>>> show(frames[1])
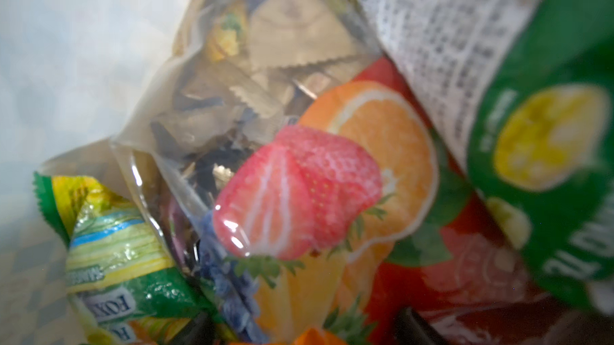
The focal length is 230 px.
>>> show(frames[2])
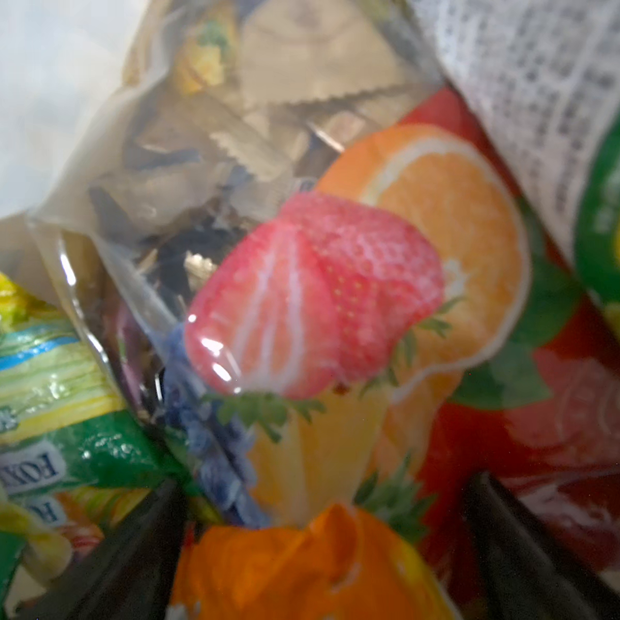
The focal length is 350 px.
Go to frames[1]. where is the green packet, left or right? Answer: Left
